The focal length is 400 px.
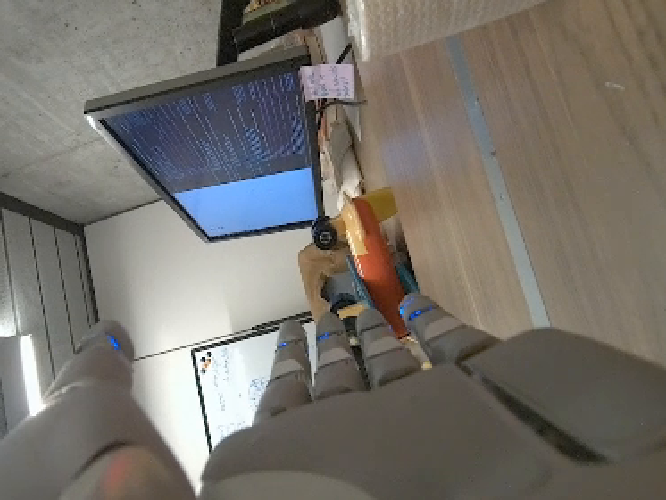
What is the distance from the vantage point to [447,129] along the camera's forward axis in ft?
1.080

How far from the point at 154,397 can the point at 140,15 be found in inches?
65.65

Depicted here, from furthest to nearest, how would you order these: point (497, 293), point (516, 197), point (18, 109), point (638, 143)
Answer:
1. point (18, 109)
2. point (497, 293)
3. point (516, 197)
4. point (638, 143)

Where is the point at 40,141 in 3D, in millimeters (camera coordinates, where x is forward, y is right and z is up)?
(1459, -1214, 422)

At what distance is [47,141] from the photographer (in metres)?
1.474

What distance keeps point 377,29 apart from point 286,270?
219.7 centimetres

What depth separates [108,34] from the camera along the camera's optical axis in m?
1.210

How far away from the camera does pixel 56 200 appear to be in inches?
72.70

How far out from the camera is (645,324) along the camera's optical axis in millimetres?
187

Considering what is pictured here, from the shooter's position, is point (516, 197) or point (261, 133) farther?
point (261, 133)

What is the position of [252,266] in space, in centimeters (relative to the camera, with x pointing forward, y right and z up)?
(232.9, -49.7, -9.5)

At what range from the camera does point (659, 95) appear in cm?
16.1

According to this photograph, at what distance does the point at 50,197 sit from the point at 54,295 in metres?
0.478

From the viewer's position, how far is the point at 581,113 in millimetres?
197

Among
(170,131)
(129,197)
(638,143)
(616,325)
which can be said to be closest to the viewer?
(638,143)

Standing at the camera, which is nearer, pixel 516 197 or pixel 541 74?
pixel 541 74

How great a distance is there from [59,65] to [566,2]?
152.1 centimetres

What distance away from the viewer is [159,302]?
2228 mm

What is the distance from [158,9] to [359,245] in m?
1.070

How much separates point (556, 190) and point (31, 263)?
225.1cm

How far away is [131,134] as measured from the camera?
2.089ft

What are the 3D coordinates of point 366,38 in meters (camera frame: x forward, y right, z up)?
(0.173, 0.010, 0.076)

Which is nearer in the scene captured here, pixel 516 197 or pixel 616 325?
pixel 616 325
